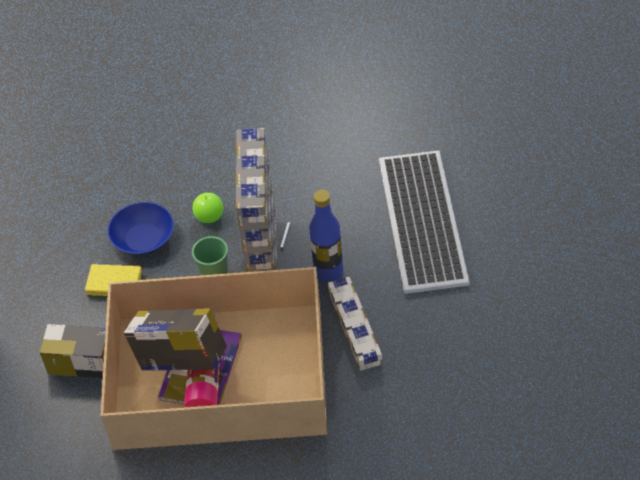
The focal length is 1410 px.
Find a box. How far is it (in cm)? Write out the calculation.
Location: (175, 339)
Opposite edges: (127, 340), (223, 339)
Size in pixels = √((223 − 127)² + (340 − 339)²) = 96 px
Actual size ≈ 17.8 cm
Depth = focal length × actual size ÷ size in pixels = 1410 × 17.8 ÷ 96 = 261.4 cm
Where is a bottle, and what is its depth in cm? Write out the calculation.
Location: (325, 239)
Opposite edges: (310, 237), (340, 234)
Size in pixels = √((340 − 310)² + (237 − 234)²) = 30 px
Actual size ≈ 5.8 cm
Depth = focal length × actual size ÷ size in pixels = 1410 × 5.8 ÷ 30 = 272.6 cm
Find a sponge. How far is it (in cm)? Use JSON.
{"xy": [108, 275], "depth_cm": 284.9}
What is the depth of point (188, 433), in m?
2.59
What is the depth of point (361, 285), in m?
2.83
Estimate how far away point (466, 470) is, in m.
2.55
